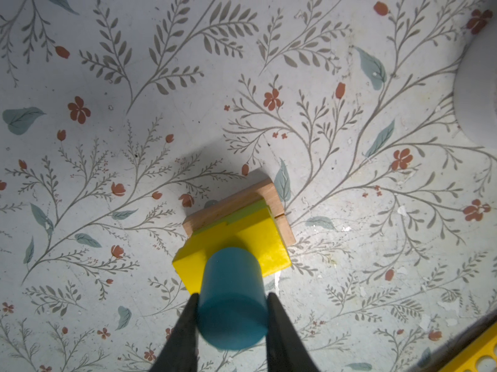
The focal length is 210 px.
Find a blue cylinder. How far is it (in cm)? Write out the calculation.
Pixel: (233, 306)
Endpoints: (199, 298), (265, 298)
Size in pixels = 265 − 199 = 66 px
True size ≈ 2.6 cm
Distance from the camera = focal length × true size ÷ size in pixels = 210 × 2.6 ÷ 66 = 8.3 cm
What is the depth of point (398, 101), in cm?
14.8
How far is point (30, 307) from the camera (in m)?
0.200
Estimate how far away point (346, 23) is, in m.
0.138
